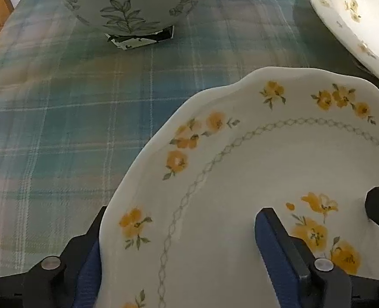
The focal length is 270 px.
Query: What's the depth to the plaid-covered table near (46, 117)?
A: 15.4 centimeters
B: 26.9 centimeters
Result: A
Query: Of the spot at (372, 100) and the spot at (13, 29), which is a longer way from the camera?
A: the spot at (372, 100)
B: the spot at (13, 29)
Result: B
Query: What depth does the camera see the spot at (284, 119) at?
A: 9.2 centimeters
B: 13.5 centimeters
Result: B
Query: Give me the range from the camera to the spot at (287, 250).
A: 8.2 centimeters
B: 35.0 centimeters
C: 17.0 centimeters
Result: A
